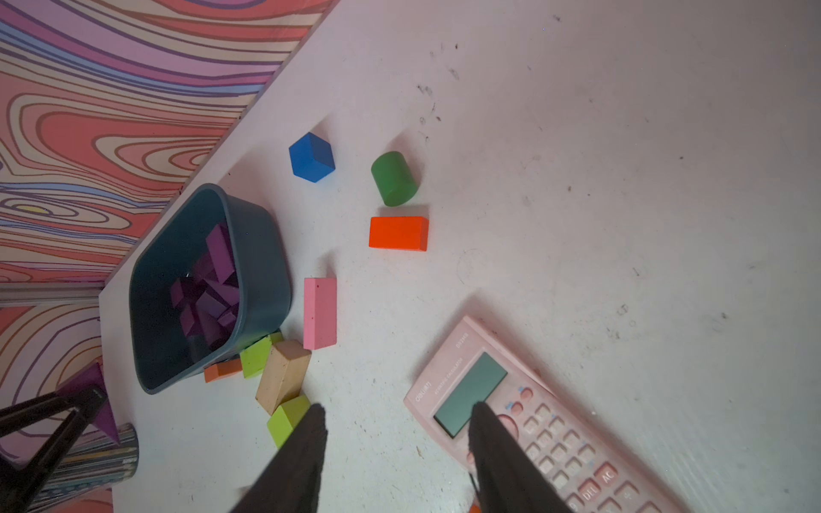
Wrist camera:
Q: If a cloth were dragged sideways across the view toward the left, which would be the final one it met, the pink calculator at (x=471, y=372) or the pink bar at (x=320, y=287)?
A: The pink bar.
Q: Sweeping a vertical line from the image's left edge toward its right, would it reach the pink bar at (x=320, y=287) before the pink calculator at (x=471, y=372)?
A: Yes.
